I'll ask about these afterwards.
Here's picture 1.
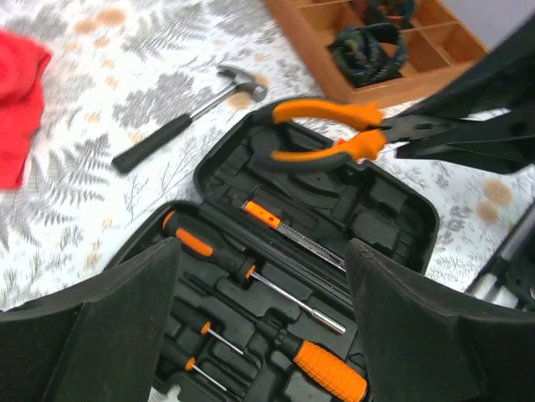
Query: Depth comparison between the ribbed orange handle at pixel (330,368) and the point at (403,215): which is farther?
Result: The point at (403,215)
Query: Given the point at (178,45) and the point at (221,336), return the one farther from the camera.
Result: The point at (178,45)
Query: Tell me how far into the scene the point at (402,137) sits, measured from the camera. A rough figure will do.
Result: 22 cm
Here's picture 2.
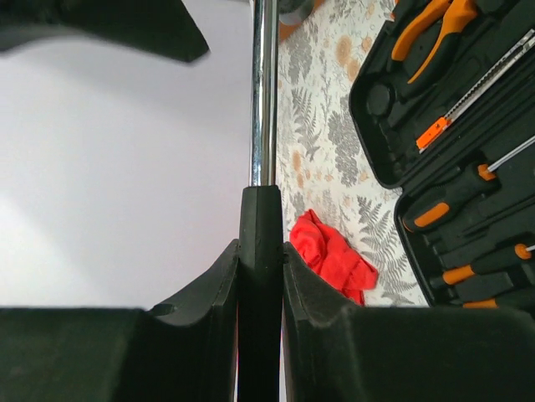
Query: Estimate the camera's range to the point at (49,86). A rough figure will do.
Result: 66 cm
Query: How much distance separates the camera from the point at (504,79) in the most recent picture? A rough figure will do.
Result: 22 cm
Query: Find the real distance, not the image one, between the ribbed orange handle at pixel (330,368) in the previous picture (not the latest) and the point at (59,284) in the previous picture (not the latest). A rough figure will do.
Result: 26 cm
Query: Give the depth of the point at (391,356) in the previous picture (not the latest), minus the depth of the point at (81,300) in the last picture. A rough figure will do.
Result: -51 cm
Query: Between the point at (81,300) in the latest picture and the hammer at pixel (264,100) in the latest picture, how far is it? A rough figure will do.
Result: 64 cm
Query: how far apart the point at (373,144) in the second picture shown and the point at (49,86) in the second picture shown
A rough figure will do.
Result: 66 cm
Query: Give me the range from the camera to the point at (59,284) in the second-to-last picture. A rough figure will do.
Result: 30 cm
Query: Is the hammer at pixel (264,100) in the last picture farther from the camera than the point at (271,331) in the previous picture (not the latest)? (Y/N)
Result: N
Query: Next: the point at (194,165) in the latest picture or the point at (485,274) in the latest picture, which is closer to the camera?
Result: The point at (485,274) in the latest picture
